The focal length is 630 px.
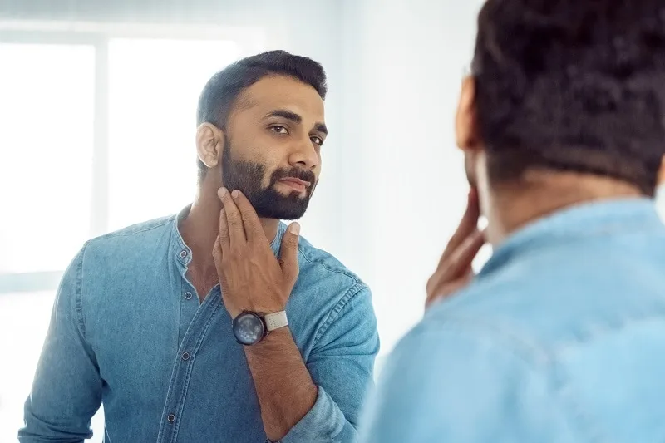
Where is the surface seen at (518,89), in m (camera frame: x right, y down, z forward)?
(0.14, -0.10, 0.46)

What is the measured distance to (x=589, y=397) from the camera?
0.37 m

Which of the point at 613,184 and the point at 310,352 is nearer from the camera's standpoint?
the point at 613,184

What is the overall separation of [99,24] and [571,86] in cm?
153

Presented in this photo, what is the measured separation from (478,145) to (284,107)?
0.63 meters

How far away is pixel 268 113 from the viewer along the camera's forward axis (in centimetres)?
109

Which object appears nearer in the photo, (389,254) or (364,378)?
(364,378)

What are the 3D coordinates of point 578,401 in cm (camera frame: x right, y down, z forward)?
(14, 10, 37)

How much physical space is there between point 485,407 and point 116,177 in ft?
4.86

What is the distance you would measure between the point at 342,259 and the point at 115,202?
62 centimetres

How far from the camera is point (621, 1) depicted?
1.45 feet

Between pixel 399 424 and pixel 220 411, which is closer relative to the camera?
pixel 399 424

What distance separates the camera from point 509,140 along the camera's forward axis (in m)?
0.48

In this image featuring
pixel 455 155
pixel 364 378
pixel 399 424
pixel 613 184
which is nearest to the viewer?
pixel 399 424

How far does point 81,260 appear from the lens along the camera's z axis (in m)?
1.13

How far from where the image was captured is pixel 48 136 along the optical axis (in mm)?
1695

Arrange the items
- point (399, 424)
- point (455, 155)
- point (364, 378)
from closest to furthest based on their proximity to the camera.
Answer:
point (399, 424), point (364, 378), point (455, 155)

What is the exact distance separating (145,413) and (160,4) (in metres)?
1.17

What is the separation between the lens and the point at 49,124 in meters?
1.70

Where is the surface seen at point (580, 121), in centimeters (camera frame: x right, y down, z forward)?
(18, -7, 45)

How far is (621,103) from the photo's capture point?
1.46 ft

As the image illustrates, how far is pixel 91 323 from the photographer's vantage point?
1081 mm

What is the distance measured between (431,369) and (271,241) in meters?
0.77
